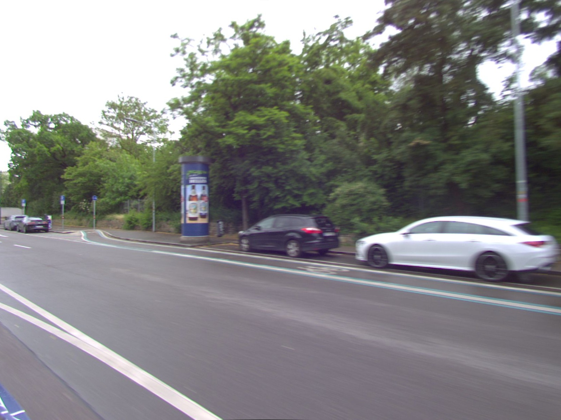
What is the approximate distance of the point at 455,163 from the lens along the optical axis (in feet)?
42.5

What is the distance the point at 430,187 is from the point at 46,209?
1988 inches

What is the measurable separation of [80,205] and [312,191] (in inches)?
1387

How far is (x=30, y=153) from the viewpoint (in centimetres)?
4339

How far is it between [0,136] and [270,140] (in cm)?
4788

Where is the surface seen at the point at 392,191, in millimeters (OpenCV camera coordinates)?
(5331, -864, 16964)

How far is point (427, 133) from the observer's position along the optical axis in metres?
12.4

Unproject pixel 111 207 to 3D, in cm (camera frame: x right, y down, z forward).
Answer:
(-1736, -26, 3521)

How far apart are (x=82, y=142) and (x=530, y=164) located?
5109cm

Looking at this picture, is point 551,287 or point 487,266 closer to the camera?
point 551,287

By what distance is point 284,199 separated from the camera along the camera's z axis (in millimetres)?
17919

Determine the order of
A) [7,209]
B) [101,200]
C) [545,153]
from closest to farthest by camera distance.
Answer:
[545,153] → [101,200] → [7,209]

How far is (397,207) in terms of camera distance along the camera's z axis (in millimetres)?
16779

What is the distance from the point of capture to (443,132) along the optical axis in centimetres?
1333

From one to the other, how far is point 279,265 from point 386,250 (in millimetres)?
3057

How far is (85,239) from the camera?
74.8 feet

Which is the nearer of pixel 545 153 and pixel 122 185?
pixel 545 153

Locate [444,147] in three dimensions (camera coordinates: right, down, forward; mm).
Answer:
(5926, -2211, 12914)

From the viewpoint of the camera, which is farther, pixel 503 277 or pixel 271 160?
pixel 271 160

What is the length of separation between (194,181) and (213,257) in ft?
18.4

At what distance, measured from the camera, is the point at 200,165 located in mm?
17012

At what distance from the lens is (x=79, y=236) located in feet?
84.4

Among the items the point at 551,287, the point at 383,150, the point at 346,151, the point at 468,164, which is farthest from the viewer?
the point at 346,151
